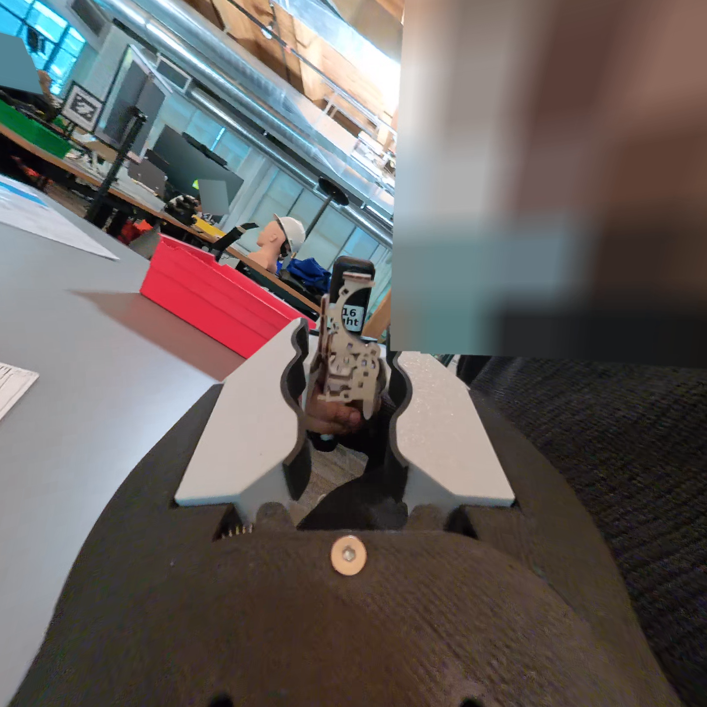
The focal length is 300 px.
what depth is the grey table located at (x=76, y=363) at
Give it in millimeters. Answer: Close to 252 millimeters.
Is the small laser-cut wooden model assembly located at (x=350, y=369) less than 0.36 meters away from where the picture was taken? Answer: Yes.
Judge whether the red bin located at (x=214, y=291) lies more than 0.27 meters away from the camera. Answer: Yes.
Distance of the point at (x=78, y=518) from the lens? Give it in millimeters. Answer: About 153 millimeters.
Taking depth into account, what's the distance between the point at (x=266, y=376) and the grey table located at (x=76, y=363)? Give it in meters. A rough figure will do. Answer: About 0.26 meters, straight-line.
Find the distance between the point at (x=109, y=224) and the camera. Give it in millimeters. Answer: Somewhere near 3023 millimeters.
